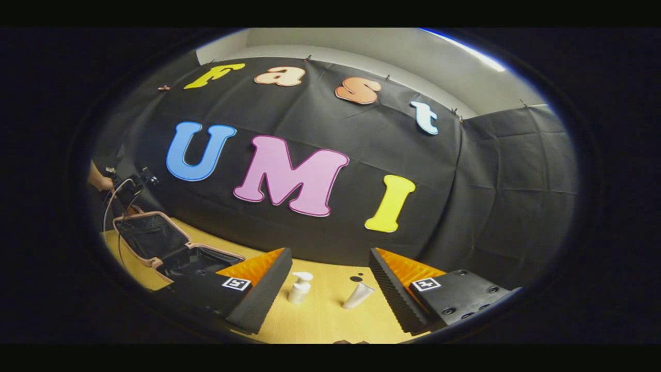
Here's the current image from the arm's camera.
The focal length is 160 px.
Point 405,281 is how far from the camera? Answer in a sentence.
Looking through the camera, point 405,281 is about 3.0 inches away.
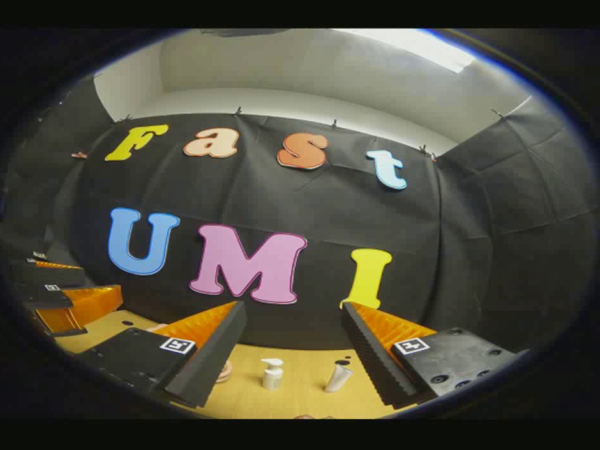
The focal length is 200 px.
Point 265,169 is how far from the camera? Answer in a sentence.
Looking through the camera, point 265,169 is about 25.8 inches away.
